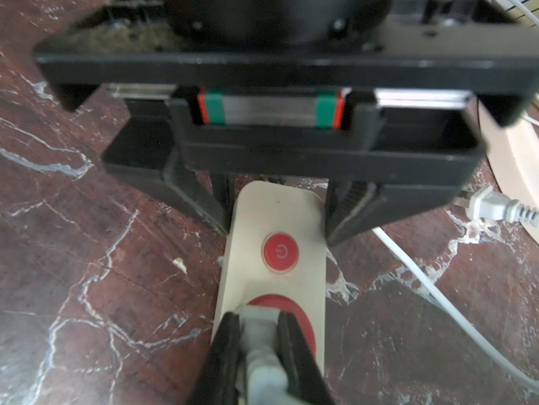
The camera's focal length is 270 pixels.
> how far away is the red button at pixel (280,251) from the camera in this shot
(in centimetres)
12.2 cm.
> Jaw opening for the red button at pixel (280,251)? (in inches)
0.7 in.
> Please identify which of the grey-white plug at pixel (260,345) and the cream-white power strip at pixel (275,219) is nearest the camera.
The grey-white plug.
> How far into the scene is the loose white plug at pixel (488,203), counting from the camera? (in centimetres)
19.0 cm.
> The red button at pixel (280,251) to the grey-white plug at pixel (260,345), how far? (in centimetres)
4.8 cm.
